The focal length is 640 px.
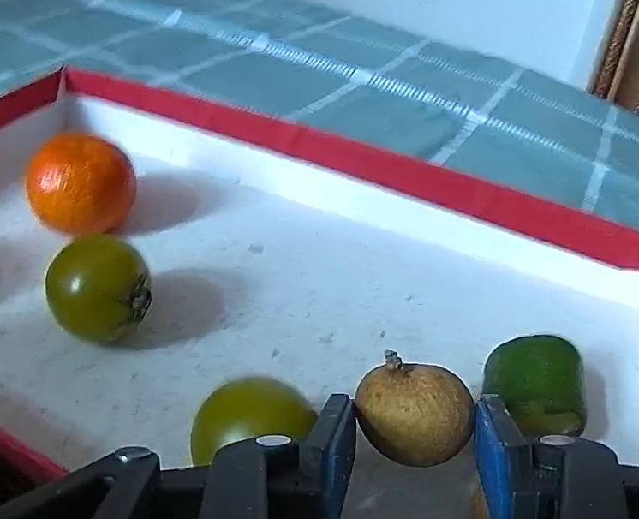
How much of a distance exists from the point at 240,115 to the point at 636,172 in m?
0.281

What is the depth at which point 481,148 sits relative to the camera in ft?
1.269

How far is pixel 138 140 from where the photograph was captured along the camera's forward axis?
30.5 centimetres

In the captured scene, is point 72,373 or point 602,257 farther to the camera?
point 602,257

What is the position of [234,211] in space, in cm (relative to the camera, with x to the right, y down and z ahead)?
(-3.7, -2.0, 27.5)

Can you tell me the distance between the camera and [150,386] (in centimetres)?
19.2

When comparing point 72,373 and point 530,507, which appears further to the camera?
point 72,373

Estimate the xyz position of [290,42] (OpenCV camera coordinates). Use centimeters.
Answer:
(-2.7, -17.5, 50.0)

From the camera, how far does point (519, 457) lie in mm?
96

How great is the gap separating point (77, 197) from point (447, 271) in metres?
0.151

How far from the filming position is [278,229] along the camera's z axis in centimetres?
26.9

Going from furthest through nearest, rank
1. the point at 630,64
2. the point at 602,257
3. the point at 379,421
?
the point at 630,64, the point at 602,257, the point at 379,421

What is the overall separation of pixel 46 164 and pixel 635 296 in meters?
0.251

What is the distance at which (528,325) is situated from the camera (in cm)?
24.0

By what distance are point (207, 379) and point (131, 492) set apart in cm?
11.8

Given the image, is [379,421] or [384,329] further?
[384,329]

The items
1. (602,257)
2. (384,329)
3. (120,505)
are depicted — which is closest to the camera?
(120,505)

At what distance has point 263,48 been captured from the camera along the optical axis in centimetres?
47.4

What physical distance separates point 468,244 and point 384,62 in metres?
0.270

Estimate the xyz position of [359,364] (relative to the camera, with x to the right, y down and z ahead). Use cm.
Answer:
(1.3, 3.5, 21.4)

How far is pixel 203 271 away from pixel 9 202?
0.323 feet

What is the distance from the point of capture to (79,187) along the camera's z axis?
226mm

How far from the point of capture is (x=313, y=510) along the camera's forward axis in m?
0.092
